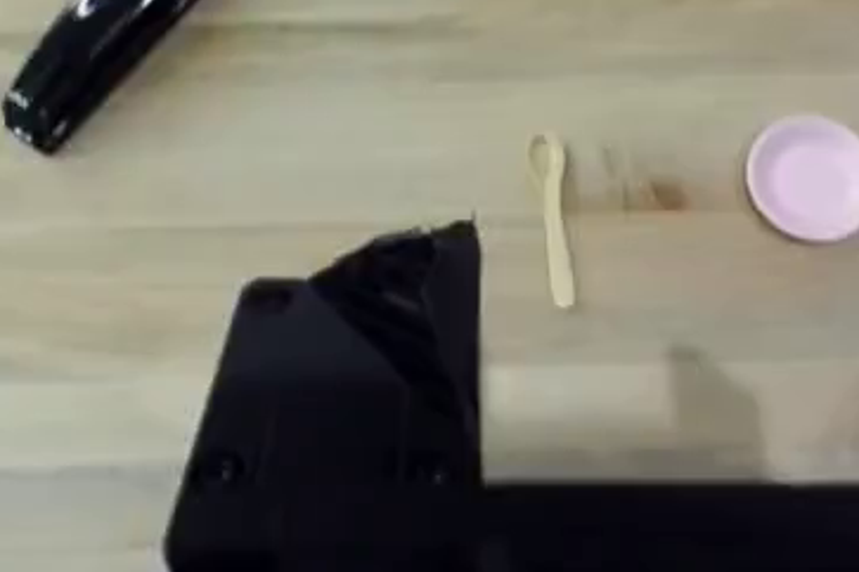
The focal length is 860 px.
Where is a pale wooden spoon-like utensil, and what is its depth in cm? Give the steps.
Location: (554, 216)
Edge pixels: (544, 133), (571, 306)
Size in the image = √((571 − 544)² + (306 − 133)²) = 175 px
Physical size ≈ 10.9 cm
Distance from the camera = focal length × physical size / size in the image = 860 × 10.9 / 175 = 53.6 cm
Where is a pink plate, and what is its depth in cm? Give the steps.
Location: (817, 183)
Edge pixels: (812, 117), (812, 242)
Size in the image = 242 − 117 = 125 px
Physical size ≈ 7.9 cm
Distance from the camera = focal length × physical size / size in the image = 860 × 7.9 / 125 = 54.4 cm
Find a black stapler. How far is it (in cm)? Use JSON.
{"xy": [119, 17], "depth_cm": 52.8}
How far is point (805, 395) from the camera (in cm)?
49.0
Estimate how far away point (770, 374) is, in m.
0.493
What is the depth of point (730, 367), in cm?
49.5
